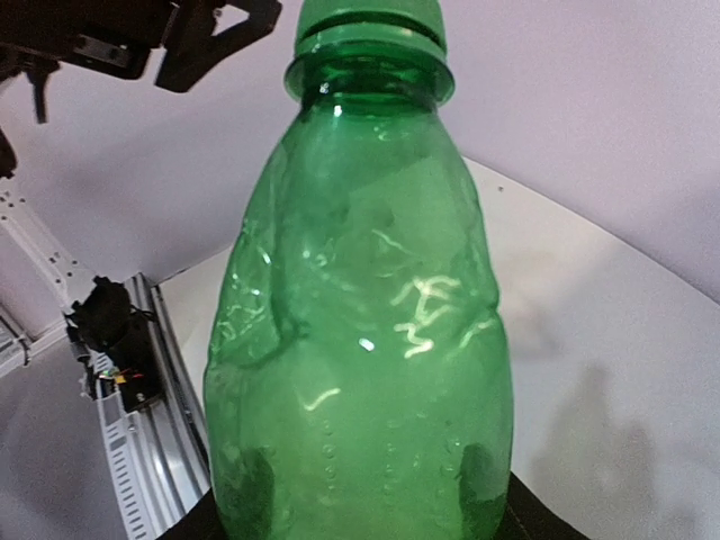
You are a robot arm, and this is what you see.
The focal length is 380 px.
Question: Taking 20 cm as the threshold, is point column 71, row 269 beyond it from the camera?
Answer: Yep.

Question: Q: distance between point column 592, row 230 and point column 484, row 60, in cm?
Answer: The distance is about 39.0 cm.

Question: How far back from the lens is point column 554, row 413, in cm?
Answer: Estimated at 38.3 cm.

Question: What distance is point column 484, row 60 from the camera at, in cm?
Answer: Looks like 66.2 cm.

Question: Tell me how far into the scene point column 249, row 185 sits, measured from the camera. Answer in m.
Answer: Point column 249, row 185 sits about 0.722 m away.

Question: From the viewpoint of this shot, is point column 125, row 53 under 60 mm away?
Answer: Nope.

